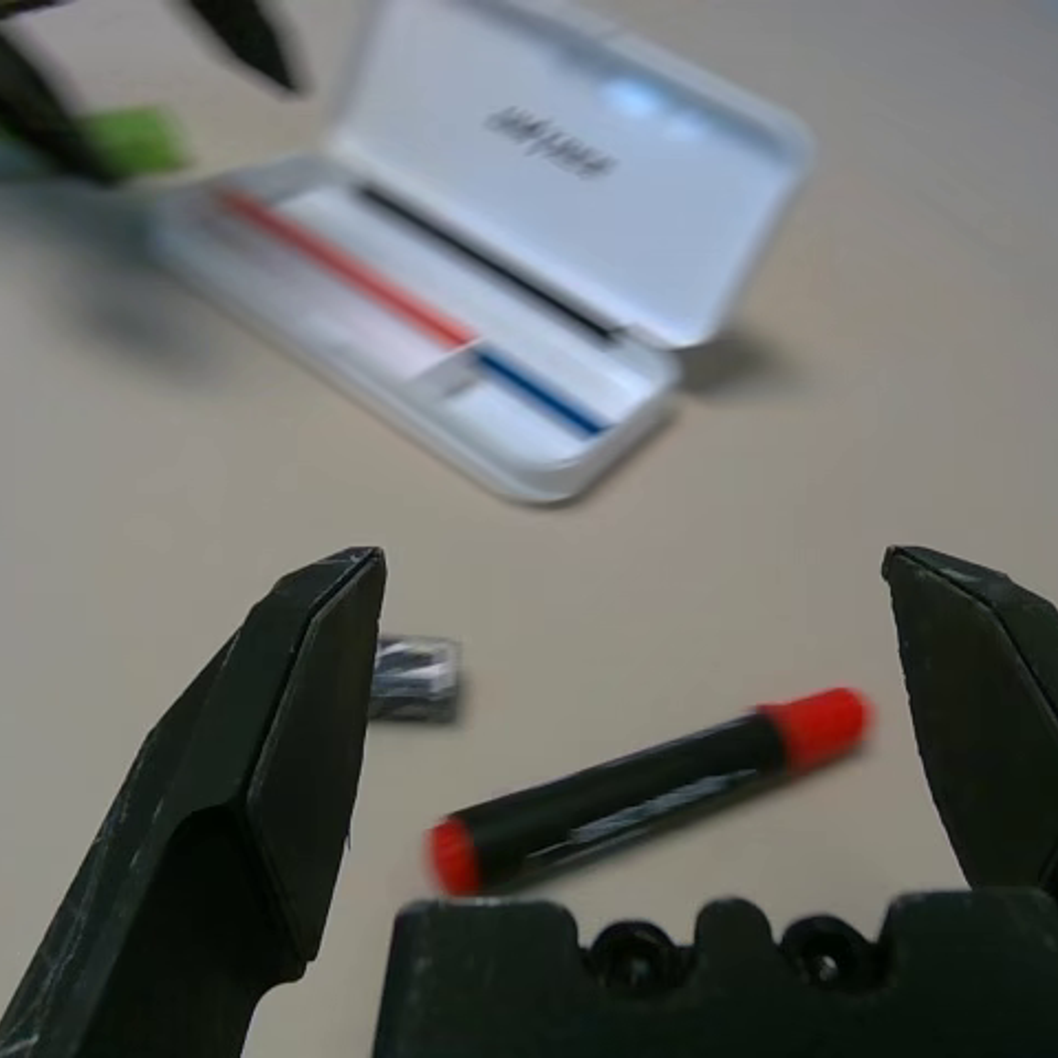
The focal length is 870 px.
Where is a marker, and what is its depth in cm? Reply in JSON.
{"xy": [644, 787], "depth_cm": 19.2}
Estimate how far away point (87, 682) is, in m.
0.199
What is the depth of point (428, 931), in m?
0.061
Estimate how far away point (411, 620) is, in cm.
23.1
